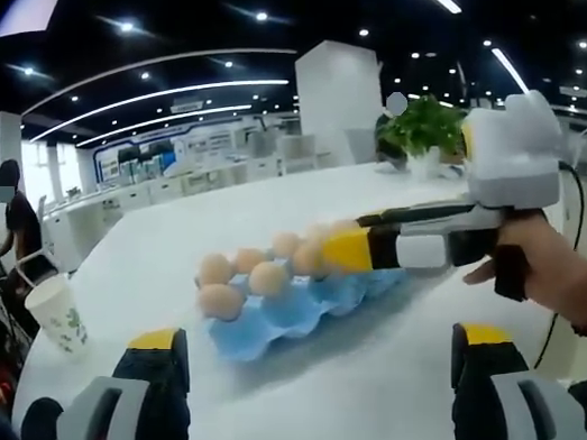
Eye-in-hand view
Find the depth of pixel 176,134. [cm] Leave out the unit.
492.8

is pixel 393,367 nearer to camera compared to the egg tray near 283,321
Yep.

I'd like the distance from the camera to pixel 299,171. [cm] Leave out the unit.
311.9

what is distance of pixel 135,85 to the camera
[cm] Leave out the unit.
338.0

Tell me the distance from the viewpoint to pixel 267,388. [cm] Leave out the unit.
14.6

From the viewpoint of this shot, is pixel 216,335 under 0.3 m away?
Yep.

